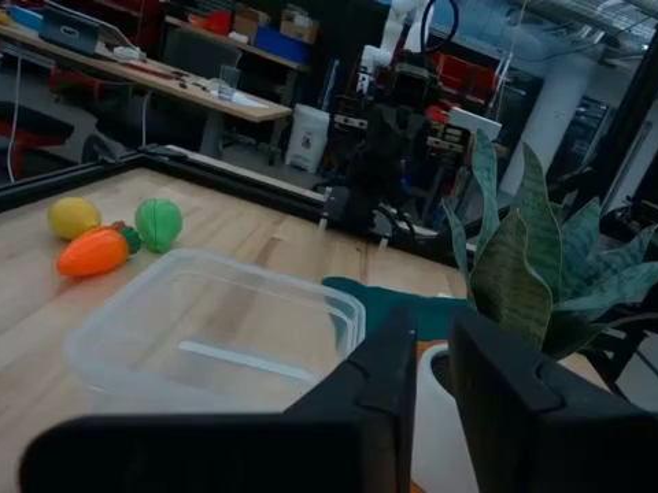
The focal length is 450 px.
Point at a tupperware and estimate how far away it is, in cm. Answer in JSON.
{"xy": [211, 336], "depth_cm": 38.8}
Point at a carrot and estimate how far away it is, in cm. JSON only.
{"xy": [95, 252], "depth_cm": 39.9}
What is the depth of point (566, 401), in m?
0.061
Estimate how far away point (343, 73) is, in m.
4.485
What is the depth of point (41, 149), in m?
2.606
